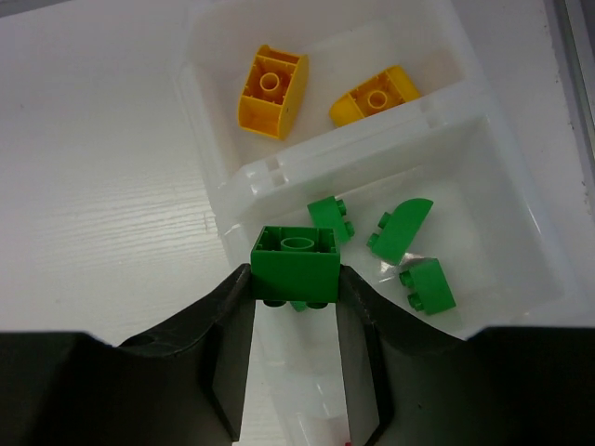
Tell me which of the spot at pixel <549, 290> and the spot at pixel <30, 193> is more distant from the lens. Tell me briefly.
Probably the spot at pixel <30, 193>.
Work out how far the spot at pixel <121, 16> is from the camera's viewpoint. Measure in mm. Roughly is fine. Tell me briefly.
Roughly 318 mm.
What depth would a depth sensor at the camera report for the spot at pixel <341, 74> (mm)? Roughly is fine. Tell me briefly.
Depth: 280 mm.
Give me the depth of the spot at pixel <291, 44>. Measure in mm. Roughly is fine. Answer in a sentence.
Its depth is about 269 mm.
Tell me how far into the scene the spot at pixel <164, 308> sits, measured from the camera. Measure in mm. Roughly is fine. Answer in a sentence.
The spot at pixel <164, 308> sits about 285 mm away.
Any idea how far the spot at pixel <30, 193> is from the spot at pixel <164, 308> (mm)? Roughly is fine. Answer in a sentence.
The distance is about 160 mm.
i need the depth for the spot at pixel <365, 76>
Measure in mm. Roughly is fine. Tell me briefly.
Around 277 mm.
